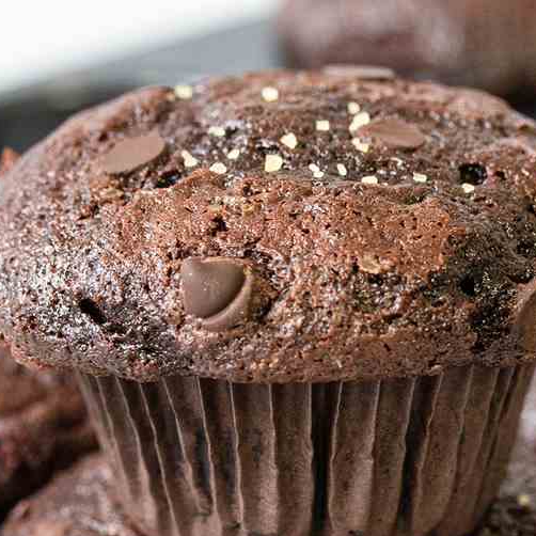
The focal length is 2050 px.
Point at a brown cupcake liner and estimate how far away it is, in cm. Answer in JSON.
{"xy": [309, 466], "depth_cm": 27.9}
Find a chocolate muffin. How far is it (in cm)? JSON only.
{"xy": [300, 301], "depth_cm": 25.5}
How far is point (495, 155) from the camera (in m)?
0.275
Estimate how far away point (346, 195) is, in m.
0.263
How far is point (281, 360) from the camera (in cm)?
25.6
